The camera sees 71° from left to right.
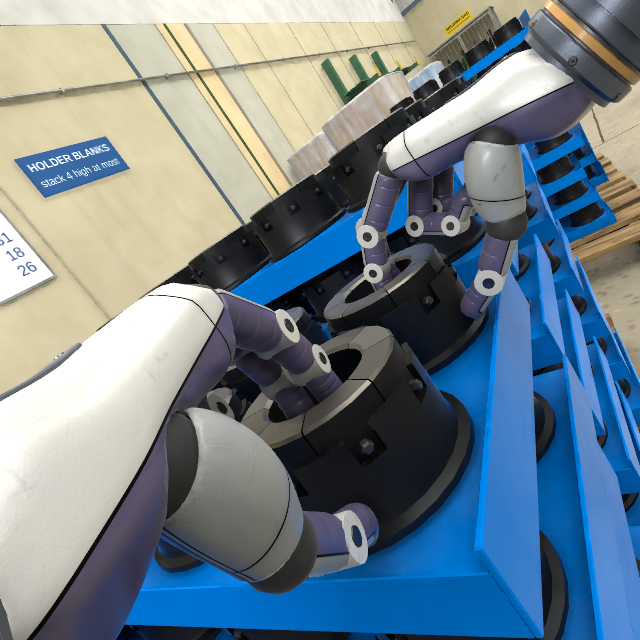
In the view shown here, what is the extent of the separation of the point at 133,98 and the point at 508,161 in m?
4.528

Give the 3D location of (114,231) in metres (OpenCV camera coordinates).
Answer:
(-1.559, -0.671, 3.376)

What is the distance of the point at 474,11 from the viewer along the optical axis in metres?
10.992

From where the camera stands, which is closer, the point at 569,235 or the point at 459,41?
the point at 569,235

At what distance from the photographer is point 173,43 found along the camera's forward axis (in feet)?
15.068

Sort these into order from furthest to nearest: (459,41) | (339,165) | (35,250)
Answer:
(459,41) > (35,250) > (339,165)

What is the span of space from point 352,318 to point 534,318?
0.856ft

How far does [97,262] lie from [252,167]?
226.8cm

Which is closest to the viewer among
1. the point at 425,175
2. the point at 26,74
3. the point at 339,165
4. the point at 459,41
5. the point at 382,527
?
the point at 382,527

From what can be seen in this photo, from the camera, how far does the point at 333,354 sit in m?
0.248

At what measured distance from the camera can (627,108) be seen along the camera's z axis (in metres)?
3.101

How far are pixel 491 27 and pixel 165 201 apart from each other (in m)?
10.226

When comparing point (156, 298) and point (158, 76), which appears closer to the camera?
point (156, 298)

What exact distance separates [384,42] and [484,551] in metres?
11.491

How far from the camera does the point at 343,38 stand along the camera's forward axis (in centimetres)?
808.6

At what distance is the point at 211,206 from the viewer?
4218 mm

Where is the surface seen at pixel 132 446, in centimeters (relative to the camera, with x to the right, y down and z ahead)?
(-3.4, 2.3, 8.0)

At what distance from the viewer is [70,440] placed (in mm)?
73

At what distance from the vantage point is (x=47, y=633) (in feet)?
0.197

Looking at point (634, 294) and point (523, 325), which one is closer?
point (523, 325)

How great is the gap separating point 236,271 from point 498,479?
0.445 m

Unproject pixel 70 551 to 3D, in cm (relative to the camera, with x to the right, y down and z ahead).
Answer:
(-3.6, 3.4, 6.5)

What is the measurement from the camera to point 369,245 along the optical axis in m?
0.291
